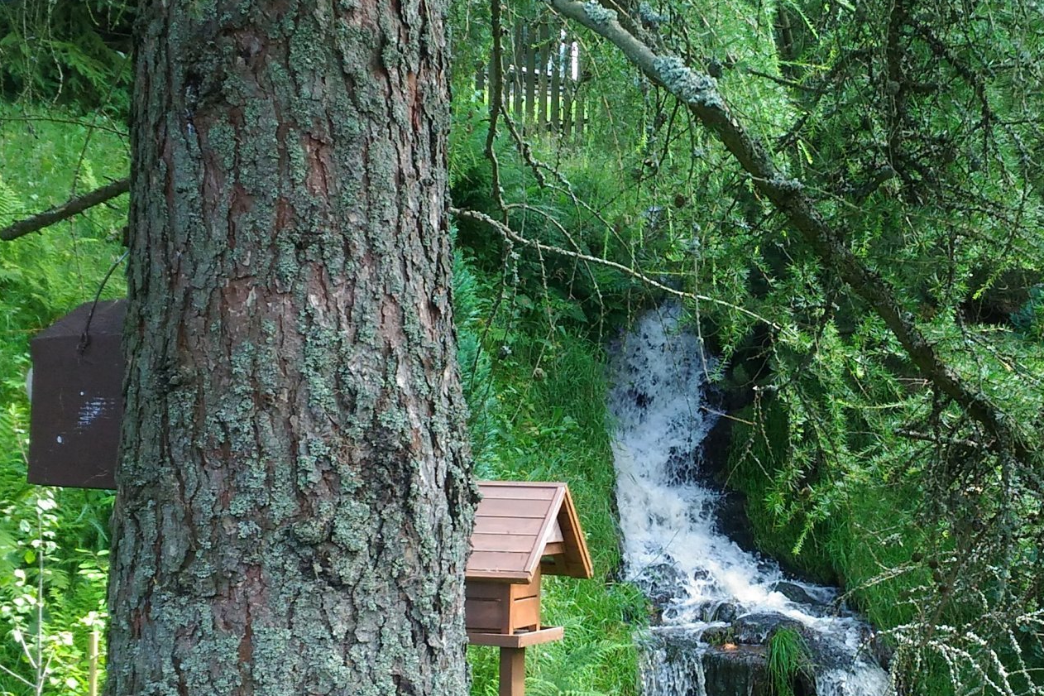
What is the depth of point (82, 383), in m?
2.561
